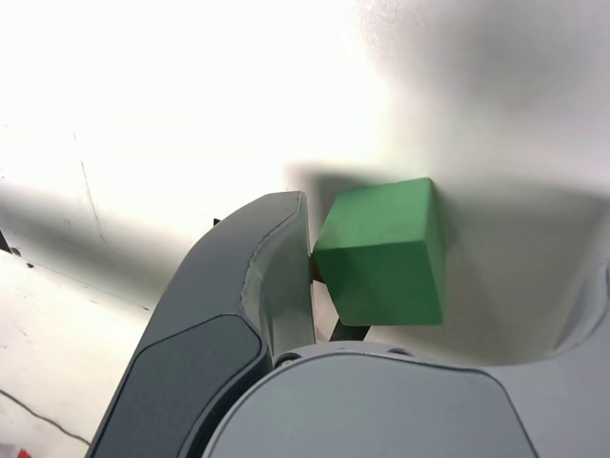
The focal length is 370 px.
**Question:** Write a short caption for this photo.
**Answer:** Robot gripper beside a green cube

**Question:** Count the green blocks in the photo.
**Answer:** There is one green block.

**Question:** How long would a straight line from the green cube seen at 383,253 to the surface at 237,196 be (inches)? Leave out the unit.
**Answer:** 3.4

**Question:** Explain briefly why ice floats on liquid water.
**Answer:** Ice floats because it is less dense than liquid water.

**Question:** For this image, is the surface at 310,55 less than 2.8in away from the camera?
**Answer:** no

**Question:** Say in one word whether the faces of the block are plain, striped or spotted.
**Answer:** Plain

**Question:** When you look at this photo, can you tell me which of the two, the surface at 44,177 or the green cube seen at 383,253, is positioned farther away from the camera that took it?
**Answer:** surface at 44,177

